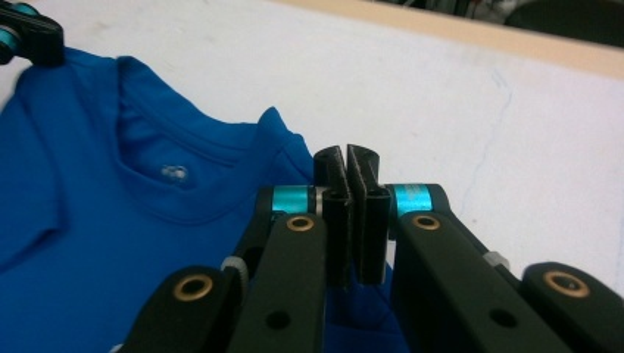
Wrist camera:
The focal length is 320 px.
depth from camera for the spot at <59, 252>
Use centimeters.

17.4 cm

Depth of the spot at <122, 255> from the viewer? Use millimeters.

172 mm

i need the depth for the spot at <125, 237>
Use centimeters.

17.8 cm

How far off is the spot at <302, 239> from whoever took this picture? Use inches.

2.6 in

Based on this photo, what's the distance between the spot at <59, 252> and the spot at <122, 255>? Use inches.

1.4 in

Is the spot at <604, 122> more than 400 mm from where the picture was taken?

no

